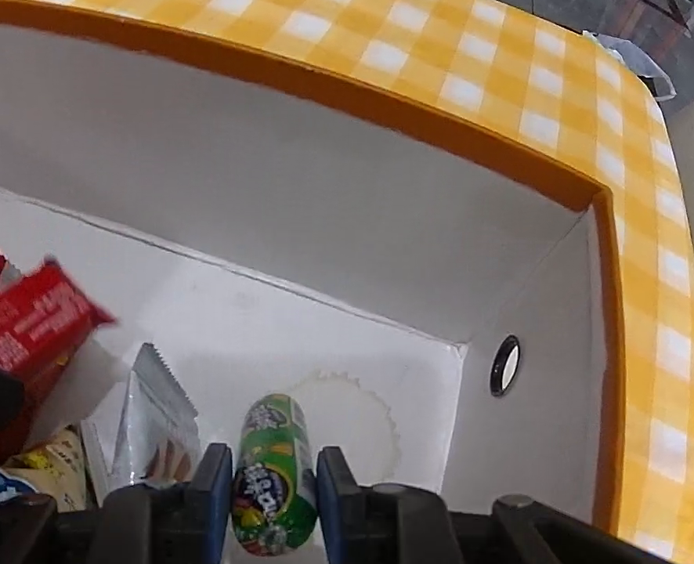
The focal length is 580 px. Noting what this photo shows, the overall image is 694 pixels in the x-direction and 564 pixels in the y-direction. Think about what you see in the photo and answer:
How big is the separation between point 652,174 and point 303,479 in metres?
0.362

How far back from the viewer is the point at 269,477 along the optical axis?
0.126 metres

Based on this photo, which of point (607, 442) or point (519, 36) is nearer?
point (607, 442)

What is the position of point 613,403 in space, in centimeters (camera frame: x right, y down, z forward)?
(6.5, 2.8, 13.0)

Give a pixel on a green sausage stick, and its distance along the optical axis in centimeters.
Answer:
(274,471), 12.7 centimeters

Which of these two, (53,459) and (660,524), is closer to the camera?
(53,459)

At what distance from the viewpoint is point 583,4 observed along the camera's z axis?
151.8cm

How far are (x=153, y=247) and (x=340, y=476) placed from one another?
164 mm

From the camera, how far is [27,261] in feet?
0.742

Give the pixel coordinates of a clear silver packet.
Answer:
(160, 413)

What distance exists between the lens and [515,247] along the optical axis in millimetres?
195

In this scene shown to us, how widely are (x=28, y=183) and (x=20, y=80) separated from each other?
0.211ft

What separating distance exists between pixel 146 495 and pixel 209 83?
0.416 ft

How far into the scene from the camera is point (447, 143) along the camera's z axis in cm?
17.0

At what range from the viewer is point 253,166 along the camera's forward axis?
196 millimetres

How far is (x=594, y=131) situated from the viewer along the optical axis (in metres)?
0.378

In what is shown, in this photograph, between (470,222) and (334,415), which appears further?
(334,415)

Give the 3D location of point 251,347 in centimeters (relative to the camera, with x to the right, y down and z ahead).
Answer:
(-3.8, 2.6, 23.3)

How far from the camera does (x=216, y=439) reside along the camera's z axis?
0.691 feet

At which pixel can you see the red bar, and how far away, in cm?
(27, 334), 14.5 cm
